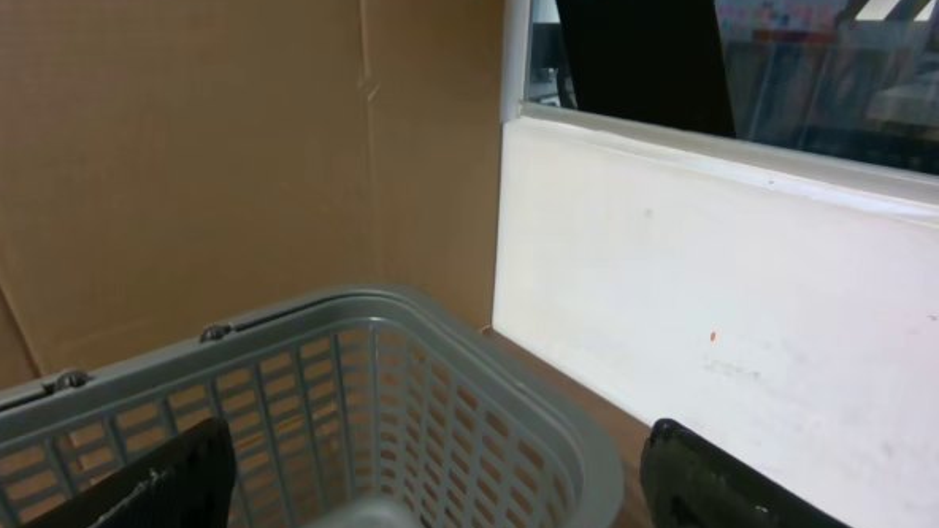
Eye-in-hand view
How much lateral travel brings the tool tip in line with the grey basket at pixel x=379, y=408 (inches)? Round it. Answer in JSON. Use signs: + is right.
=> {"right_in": -2}
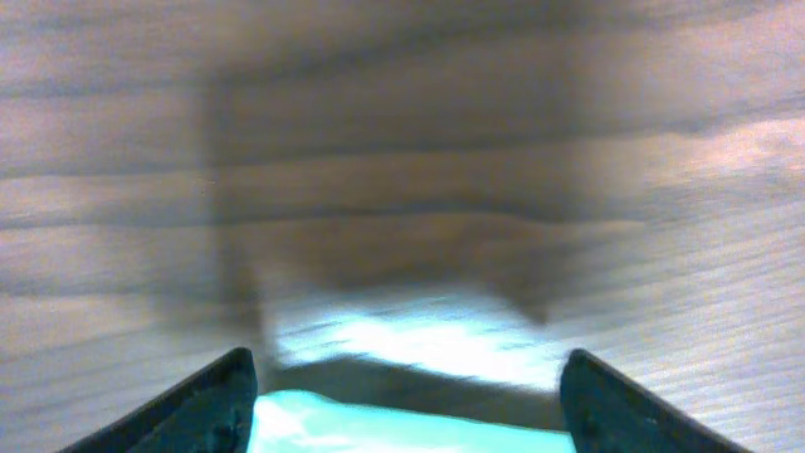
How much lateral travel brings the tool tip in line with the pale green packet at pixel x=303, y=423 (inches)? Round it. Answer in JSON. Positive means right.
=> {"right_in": -1}
